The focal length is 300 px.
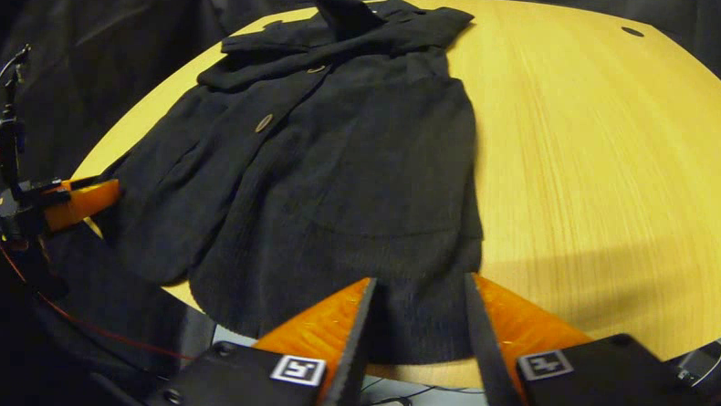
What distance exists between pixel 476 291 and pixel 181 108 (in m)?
0.369

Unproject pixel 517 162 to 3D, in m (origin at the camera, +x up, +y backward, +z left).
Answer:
(0.032, -0.191, -0.111)

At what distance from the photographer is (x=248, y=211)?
19.5 centimetres

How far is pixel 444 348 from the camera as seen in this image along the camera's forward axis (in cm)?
12.7

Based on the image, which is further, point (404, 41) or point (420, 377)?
point (404, 41)

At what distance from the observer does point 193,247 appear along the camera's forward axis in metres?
0.188

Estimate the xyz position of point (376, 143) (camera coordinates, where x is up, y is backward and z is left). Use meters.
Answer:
(0.049, -0.216, -0.011)

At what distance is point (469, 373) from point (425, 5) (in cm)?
67.1

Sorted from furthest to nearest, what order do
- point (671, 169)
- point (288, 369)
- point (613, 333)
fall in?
point (671, 169)
point (613, 333)
point (288, 369)

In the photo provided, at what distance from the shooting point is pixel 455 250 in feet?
0.515

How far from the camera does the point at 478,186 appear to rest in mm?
187

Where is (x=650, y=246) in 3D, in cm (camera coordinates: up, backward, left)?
(-3.8, -12.4, -18.2)

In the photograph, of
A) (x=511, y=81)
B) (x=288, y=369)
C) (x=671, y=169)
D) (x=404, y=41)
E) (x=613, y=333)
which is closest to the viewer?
(x=288, y=369)

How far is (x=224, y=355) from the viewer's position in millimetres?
75

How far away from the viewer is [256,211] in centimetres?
19.8

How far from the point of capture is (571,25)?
13.64 inches

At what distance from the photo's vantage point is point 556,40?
30.5cm

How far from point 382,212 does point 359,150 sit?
6.1cm

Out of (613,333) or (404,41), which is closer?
(613,333)

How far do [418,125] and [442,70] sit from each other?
109 millimetres

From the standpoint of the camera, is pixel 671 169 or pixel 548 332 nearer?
pixel 548 332

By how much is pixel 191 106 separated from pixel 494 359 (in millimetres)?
383

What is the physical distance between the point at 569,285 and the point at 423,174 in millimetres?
120
